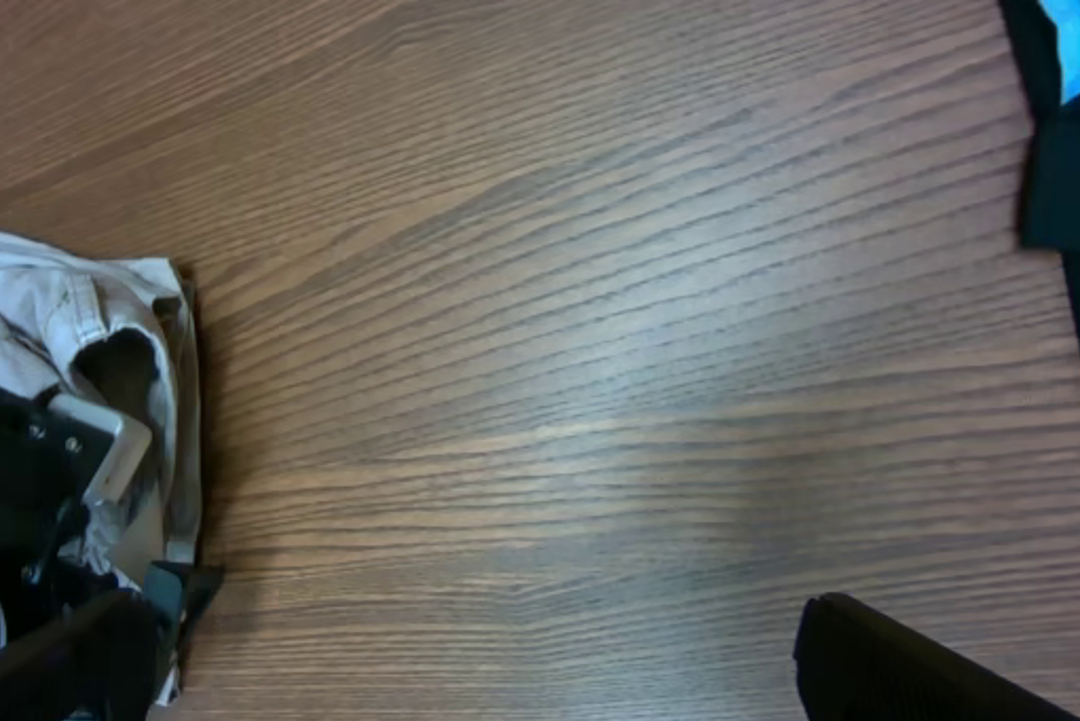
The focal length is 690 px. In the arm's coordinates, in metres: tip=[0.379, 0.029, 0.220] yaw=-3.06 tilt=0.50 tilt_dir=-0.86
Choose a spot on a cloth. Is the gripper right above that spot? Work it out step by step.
Cloth: at (28, 318)
Spot straight below the gripper: (630, 438)
Error right in the picture ~ -0.281 m
Error up in the picture ~ 0.054 m
Picture right, in the arm's axes = (cos(yaw), sin(yaw)) = (cos(-3.06), sin(-3.06)) = (-0.997, -0.082)
Picture up, in the arm's axes = (-sin(yaw), cos(yaw)) = (0.082, -0.997)
Move = error right * picture right + error up * picture up = -0.281 * (-0.997, -0.082) + 0.054 * (0.082, -0.997) = (0.285, -0.031) m
Goal = tip + move = (0.379, 0.029) + (0.285, -0.031) = (0.664, -0.002) m
Distance to move = sqrt(0.285**2 + (-0.031)**2) = 0.287 m
Lined up (within 0.02 m)? 0.287 >= 0.02, so no
